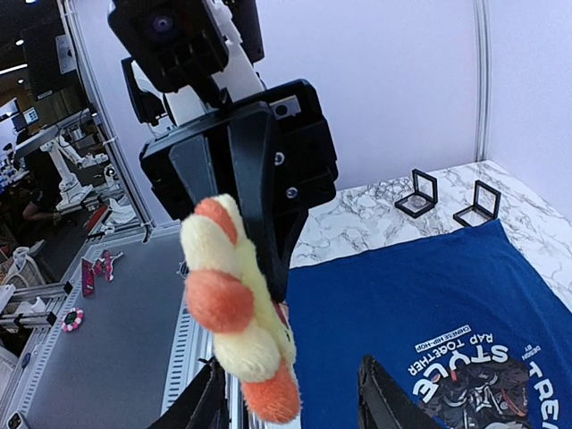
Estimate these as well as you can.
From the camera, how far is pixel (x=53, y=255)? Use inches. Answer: Pixel (x=53, y=255) is at a depth of 97.2 in.
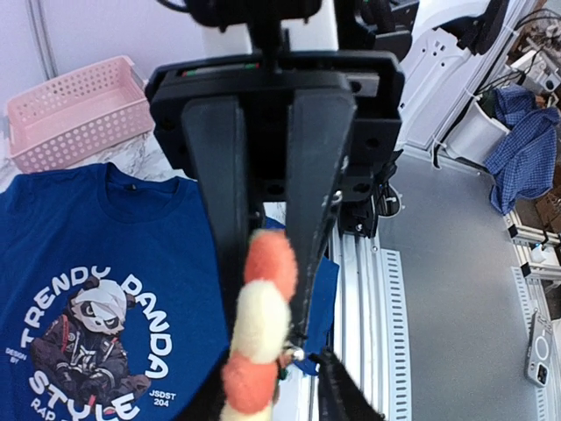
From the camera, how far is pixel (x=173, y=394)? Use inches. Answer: Pixel (x=173, y=394) is at a depth of 11.6 in.
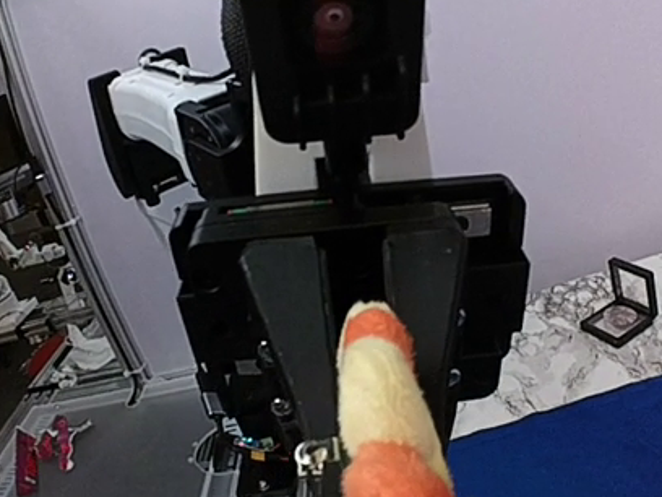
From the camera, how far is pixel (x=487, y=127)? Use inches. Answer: Pixel (x=487, y=127) is at a depth of 28.6 in.
